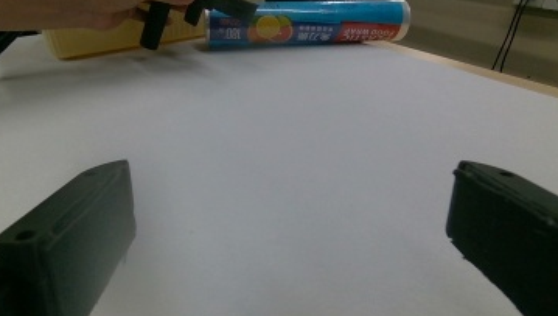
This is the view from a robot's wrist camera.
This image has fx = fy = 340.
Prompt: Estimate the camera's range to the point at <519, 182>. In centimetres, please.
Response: 8.5

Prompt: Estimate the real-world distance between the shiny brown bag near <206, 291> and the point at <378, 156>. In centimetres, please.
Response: Not in view.

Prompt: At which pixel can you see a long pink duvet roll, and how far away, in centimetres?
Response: Not found.

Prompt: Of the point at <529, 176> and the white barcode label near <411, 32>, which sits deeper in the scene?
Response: White barcode label not visible.

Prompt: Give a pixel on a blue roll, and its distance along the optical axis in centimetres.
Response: <308, 24>, 47.8 cm

